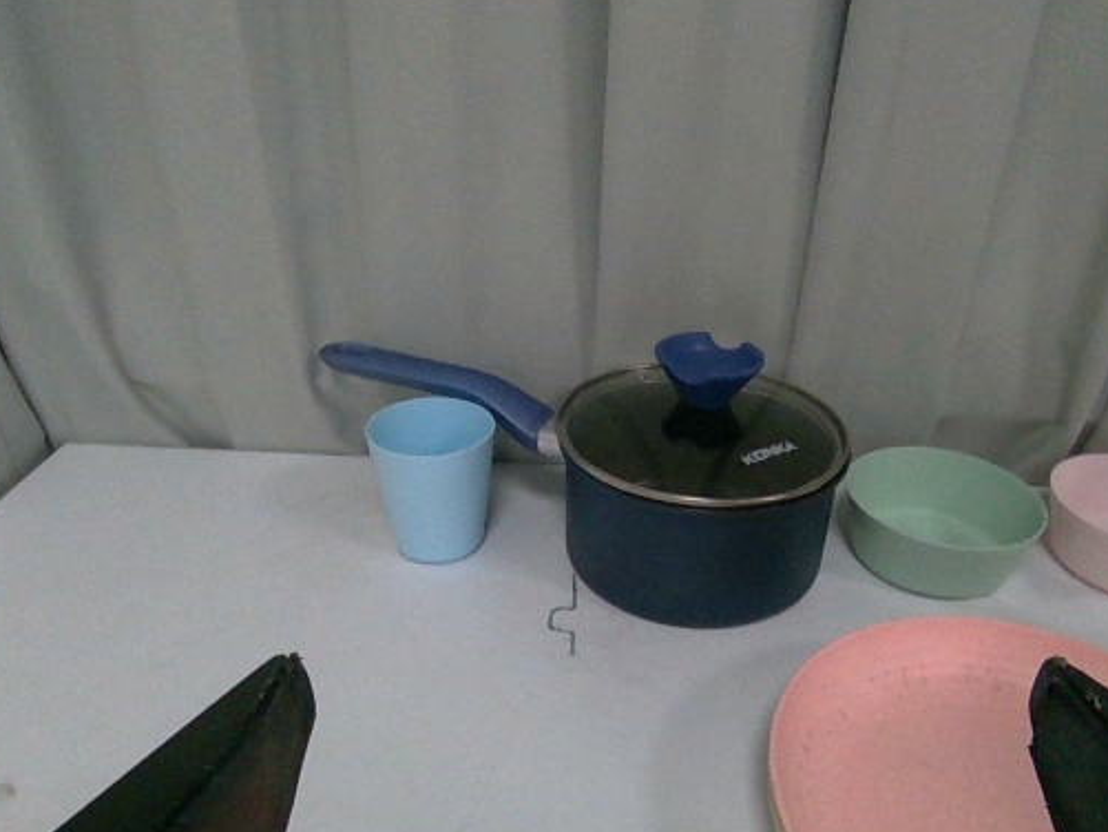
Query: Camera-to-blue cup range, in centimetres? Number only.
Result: 55.7
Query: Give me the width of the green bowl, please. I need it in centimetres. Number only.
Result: 11.3
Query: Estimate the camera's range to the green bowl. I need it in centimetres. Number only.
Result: 59.3
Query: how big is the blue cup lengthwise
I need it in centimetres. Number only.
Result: 10.4
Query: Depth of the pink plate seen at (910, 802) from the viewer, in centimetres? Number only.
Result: 38.9
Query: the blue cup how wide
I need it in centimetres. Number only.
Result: 6.3
